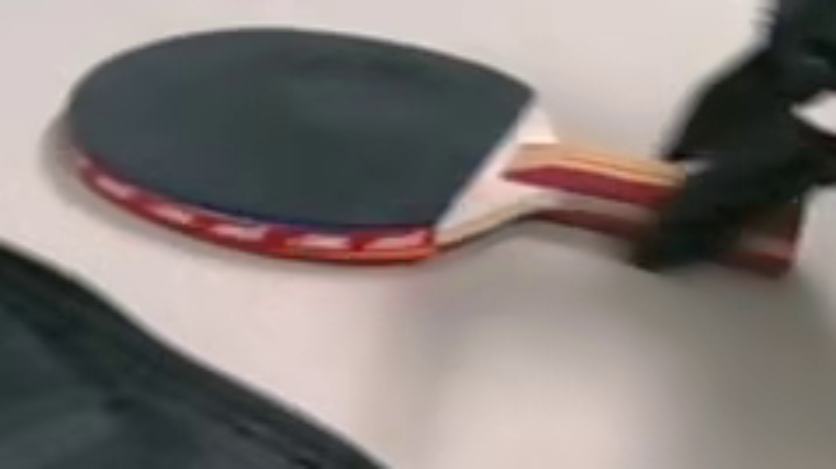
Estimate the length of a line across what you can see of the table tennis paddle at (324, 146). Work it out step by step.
Real size: about 20.3 cm
Endpoints: (66, 110), (662, 195)
Size in pixels = sqrt((662 - 66)^2 + (195 - 110)^2) = 602 px
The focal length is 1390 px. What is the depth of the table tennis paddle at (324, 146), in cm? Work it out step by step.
Depth = focal length * real size / size in pixels = 1390 * 20.3 / 602 = 46.9 cm
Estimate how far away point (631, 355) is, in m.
0.399
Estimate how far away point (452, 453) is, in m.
0.354
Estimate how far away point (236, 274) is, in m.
0.411
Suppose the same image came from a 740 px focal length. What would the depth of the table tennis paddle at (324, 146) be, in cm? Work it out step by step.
Depth = focal length * real size / size in pixels = 740 * 20.3 / 602 = 25.0 cm
